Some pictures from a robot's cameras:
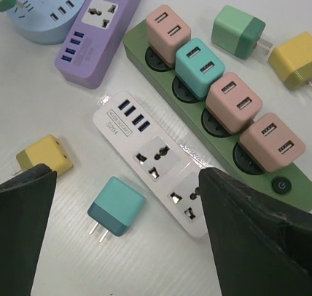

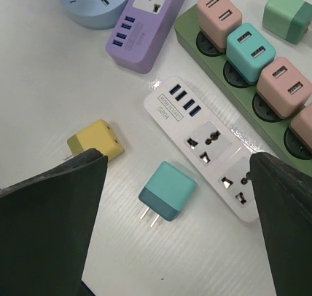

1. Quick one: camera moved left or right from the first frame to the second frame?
Left
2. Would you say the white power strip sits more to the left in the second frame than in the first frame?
No
